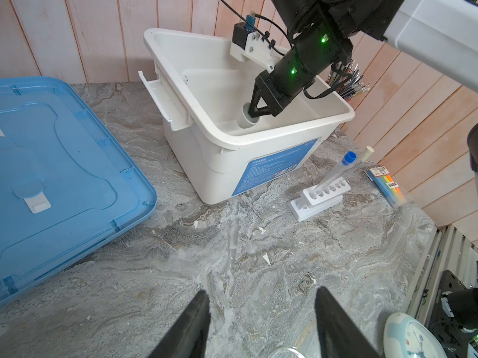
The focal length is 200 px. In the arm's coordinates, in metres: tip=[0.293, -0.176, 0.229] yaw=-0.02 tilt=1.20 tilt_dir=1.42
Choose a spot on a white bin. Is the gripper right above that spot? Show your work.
White bin: pixel (230, 158)
Going straight down, the gripper lands at: (202, 345)
Error right in the image ≈ -0.012 m (measured parallel to the ground, though from here the point appears right of the landing spot)
Error up in the image ≈ 0.168 m
Image right, in the arm's axes = (cos(yaw), sin(yaw)) = (cos(-0.02), sin(-0.02)) = (1.000, -0.020)
Image up, in the arm's axes = (-sin(yaw), cos(yaw)) = (0.020, 1.000)
Move = error right × image right + error up × image up = -0.012 × (1.000, -0.020) + 0.168 × (0.020, 1.000) = (-0.009, 0.168) m
Target = tip + move = (0.293, -0.176) + (-0.009, 0.168) = (0.284, -0.008) m
Length of the move = √((-0.009)² + 0.168²) = 0.168 m
Lined up (within 0.02 m)? 0.168 ≥ 0.02, so no
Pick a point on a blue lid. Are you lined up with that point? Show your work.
Blue lid: pixel (67, 191)
Going straight down, the gripper lands at: (202, 345)
Error right in the image ≈ -0.219 m
Error up in the image ≈ 0.159 m
Image right, in the arm's axes = (cos(yaw), sin(yaw)) = (cos(-0.02), sin(-0.02)) = (1.000, -0.020)
Image up, in the arm's axes = (-sin(yaw), cos(yaw)) = (0.020, 1.000)
Move = error right × image right + error up × image up = -0.219 × (1.000, -0.020) + 0.159 × (0.020, 1.000) = (-0.216, 0.163) m
Target = tip + move = (0.293, -0.176) + (-0.216, 0.163) = (0.077, -0.013) m
Length of the move = √((-0.216)² + 0.163²) = 0.271 m
Lined up (within 0.02 m)? 0.271 ≥ 0.02, so no
